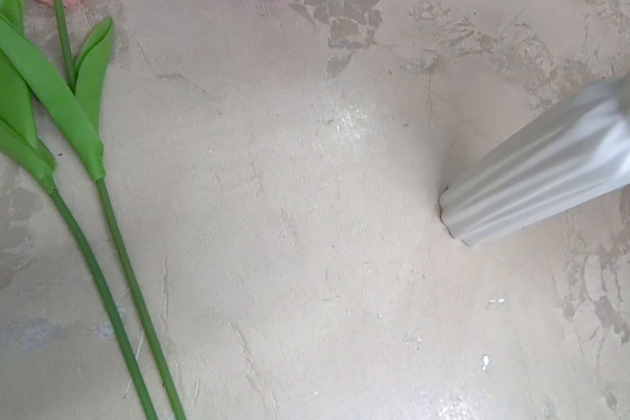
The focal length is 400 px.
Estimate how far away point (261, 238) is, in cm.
28.4
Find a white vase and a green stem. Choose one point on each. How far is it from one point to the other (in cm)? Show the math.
White vase: at (597, 139), depth ~ 21.3 cm
Green stem: at (102, 189), depth ~ 25.1 cm
Gap across the image ~ 28.8 cm
Depth gap = 25.1 - 21.3 = 3.8 cm
Straight-line distance = sqrt(gap across the image**2 + depth gap**2) = sqrt(28.8**2 + 3.8**2) = 29.0 cm
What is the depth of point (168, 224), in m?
0.265
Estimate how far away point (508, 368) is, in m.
0.330
